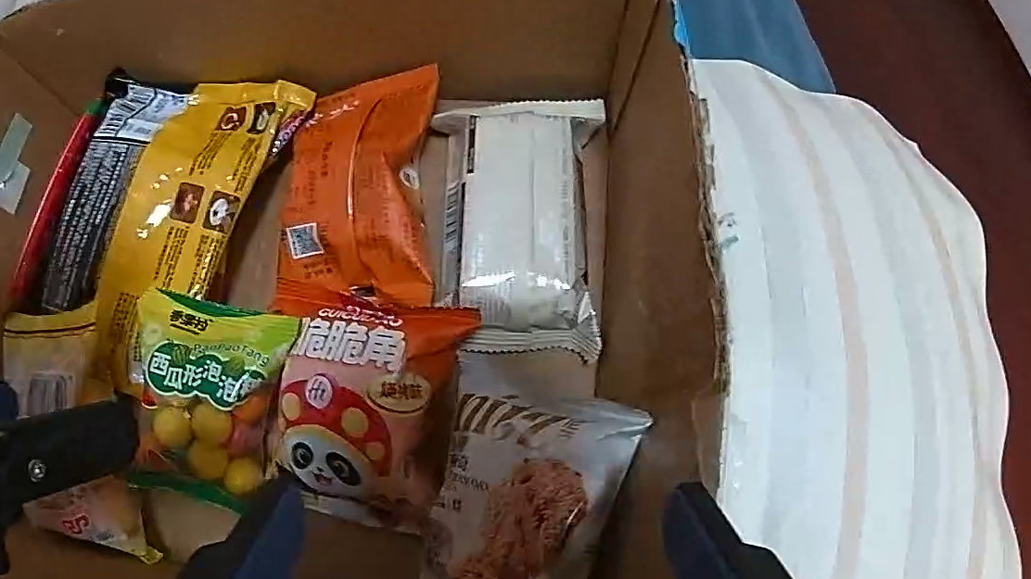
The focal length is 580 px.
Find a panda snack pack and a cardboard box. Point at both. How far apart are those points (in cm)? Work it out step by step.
Panda snack pack: at (370, 371), depth ≈ 18.7 cm
Cardboard box: at (514, 6), depth ≈ 19.7 cm
Gap in the image plane ≈ 14.8 cm
Depth gap = 19.7 - 18.7 = 1.0 cm
Distance = √(gap in the image plane² + depth gap²) = √(14.8² + 1.0²) = 14.8 cm
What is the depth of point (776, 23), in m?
0.605
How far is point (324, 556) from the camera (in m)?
0.208
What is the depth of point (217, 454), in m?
0.201
